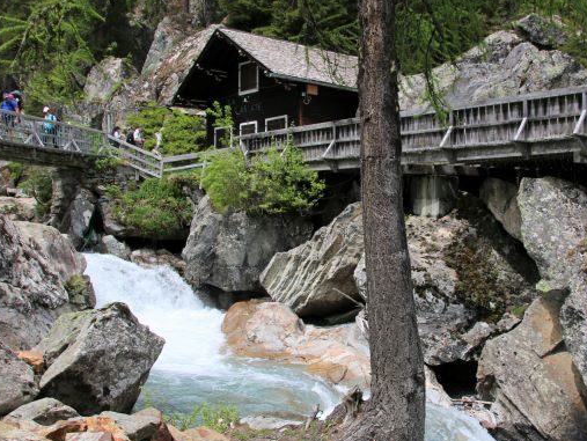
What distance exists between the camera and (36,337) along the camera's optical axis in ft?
38.0

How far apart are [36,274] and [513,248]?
38.6ft

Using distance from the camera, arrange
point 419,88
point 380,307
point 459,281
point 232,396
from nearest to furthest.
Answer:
point 380,307
point 232,396
point 459,281
point 419,88

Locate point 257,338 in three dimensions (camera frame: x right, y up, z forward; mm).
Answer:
(-1036, -3425, 17433)

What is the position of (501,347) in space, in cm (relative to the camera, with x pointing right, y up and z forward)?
(441, -269, 1258)

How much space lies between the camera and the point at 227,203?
21.4 meters

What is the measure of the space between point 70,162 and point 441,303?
19.5 m

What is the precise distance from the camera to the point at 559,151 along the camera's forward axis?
45.3 ft

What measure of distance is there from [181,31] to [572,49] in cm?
2789

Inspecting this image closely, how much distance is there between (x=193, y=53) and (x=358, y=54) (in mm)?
33660

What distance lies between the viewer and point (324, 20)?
9181 millimetres

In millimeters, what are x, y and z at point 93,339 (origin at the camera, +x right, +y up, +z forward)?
(-2708, -1614, 8192)

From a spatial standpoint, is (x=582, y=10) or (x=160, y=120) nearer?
(x=582, y=10)

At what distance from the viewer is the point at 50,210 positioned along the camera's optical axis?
1131 inches

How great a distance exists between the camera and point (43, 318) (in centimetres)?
1217

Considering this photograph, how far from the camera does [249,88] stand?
2940 centimetres

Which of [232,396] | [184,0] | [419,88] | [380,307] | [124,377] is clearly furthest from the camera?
[184,0]

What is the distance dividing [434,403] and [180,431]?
23.2ft

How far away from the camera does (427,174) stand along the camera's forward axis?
692 inches

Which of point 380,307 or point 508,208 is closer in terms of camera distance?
point 380,307

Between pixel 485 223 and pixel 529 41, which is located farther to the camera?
pixel 529 41

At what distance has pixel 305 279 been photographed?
19.1 metres

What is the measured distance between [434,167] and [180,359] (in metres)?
8.78
